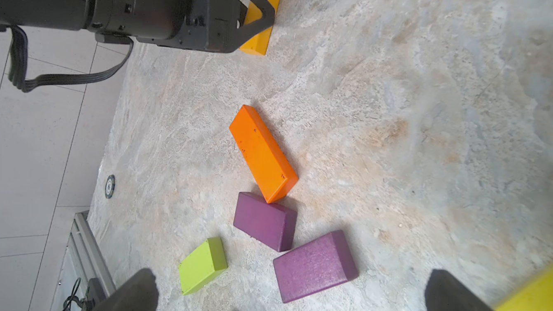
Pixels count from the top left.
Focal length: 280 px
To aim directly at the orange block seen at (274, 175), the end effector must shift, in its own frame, down.
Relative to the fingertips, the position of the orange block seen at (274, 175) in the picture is higher.
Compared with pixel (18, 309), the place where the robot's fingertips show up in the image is higher.
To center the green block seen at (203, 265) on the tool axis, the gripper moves 88 millimetres to the left and 151 millimetres down.
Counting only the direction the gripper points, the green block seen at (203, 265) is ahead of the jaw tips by 123 millimetres.
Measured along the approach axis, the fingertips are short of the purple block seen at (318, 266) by 66 millimetres.
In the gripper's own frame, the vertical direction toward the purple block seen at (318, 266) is down.
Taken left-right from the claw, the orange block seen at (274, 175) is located 15 millimetres to the left.
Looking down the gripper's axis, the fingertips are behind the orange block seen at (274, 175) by 123 millimetres.
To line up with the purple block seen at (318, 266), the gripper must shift right.
